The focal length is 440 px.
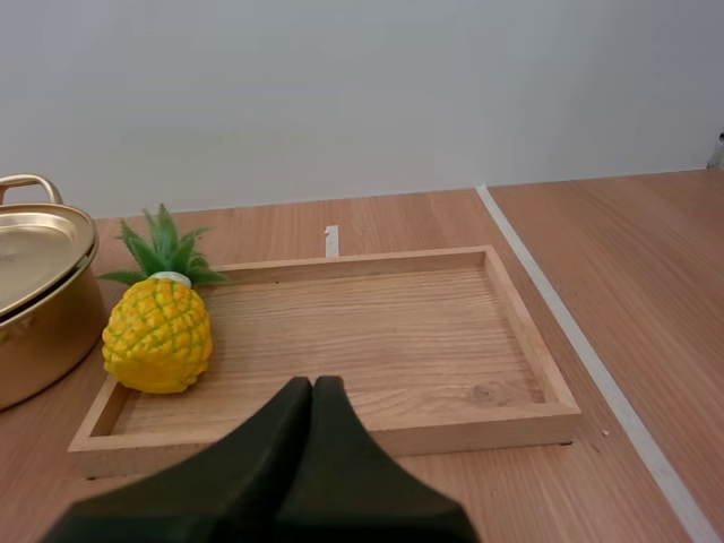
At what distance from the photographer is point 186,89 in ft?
1.327

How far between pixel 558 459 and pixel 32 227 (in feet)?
1.258

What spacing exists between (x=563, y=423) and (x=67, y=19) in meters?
0.480

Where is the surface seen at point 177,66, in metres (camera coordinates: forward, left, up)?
(0.392, 0.169, 0.189)

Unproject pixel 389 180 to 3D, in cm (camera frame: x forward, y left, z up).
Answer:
(47.0, -2.7, 10.2)

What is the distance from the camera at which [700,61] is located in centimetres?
41.9

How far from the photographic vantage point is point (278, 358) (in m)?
0.283

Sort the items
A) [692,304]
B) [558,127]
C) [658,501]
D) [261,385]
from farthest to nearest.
1. [558,127]
2. [692,304]
3. [261,385]
4. [658,501]

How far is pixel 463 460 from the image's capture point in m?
0.228

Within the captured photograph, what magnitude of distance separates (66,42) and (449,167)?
37.1cm

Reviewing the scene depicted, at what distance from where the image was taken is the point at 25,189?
45.1 centimetres

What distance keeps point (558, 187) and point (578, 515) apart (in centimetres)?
35.6

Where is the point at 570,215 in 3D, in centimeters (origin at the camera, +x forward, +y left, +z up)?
(42.3, -19.9, 5.9)

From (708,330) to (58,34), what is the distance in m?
0.556

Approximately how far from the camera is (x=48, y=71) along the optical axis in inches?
15.31

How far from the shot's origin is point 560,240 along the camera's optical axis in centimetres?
38.9

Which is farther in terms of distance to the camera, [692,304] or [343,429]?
[692,304]

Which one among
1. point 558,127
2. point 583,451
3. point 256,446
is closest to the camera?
point 256,446

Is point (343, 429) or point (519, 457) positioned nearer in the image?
point (343, 429)

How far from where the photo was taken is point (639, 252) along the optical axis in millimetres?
366

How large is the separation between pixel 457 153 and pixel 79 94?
367mm

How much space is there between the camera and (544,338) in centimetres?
29.3

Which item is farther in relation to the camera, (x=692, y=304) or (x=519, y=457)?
(x=692, y=304)
